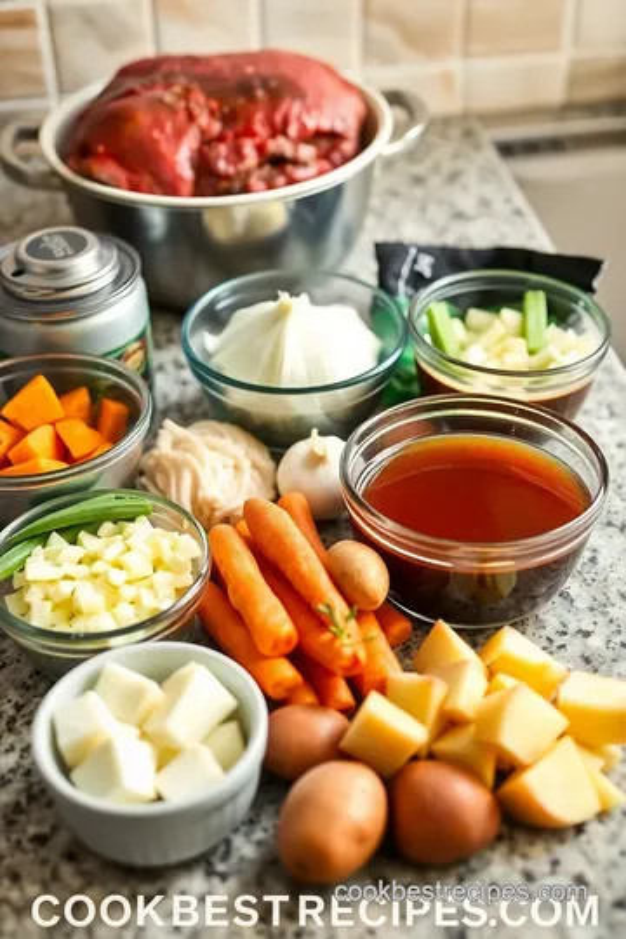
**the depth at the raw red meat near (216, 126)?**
1.118 meters.

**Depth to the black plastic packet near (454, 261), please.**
1.161 meters.

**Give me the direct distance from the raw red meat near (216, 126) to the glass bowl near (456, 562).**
0.365 meters.

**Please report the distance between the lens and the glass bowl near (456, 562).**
0.906 meters.

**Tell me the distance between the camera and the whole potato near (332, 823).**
0.801 meters.

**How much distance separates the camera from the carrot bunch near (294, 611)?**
0.913 meters.

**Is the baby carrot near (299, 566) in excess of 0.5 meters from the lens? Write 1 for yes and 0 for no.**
1

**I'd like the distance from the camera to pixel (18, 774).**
0.874 meters.

